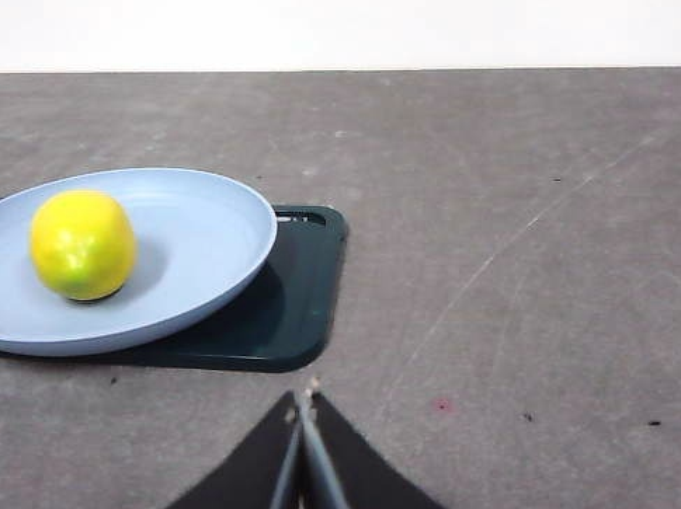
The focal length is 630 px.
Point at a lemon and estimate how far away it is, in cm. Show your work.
Pixel: (80, 237)
Opposite edges: (82, 189), (82, 299)
Apparent span = 299 − 189 = 110 px
Actual span ≈ 6.1 cm
Distance from the camera = focal length × actual span / apparent span = 630 × 6.1 / 110 = 34.9 cm
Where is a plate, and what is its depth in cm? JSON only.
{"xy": [204, 227], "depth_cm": 41.0}
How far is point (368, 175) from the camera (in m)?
0.501
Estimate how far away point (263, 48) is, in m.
0.739
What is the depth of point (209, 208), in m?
0.422
